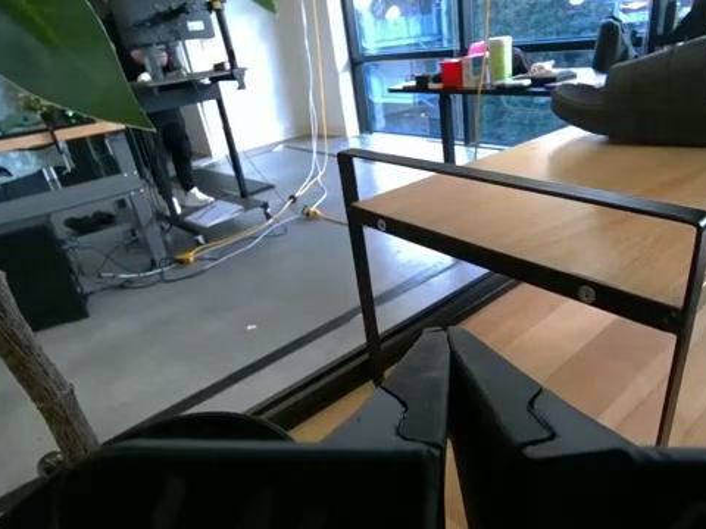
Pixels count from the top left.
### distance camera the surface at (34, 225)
223 centimeters.

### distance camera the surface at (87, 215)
265 centimeters.

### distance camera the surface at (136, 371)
193 centimeters.

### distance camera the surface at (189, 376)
184 centimeters.

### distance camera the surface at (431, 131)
427 centimeters.

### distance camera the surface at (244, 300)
234 centimeters.

